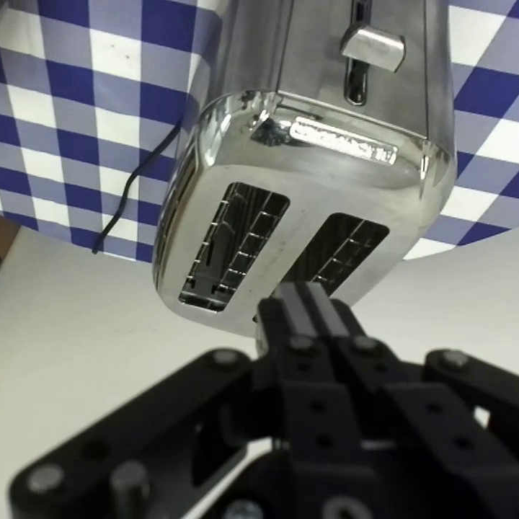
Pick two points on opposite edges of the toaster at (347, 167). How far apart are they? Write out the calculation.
True span ≈ 15.0 cm
Opposite edges: (176, 167), (455, 167)
Span in pixels = 455 - 176 = 279 px
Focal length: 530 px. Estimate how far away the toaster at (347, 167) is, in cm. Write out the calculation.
Distance from the camera = focal length × true span / span in pixels = 530 × 15.0 / 279 = 28.5 cm
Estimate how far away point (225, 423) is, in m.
0.119
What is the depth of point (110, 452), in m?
0.090
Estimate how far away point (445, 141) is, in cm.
27.6
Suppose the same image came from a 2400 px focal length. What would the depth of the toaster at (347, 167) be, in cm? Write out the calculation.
Distance from the camera = focal length × true span / span in pixels = 2400 × 15.0 / 279 = 129.0 cm
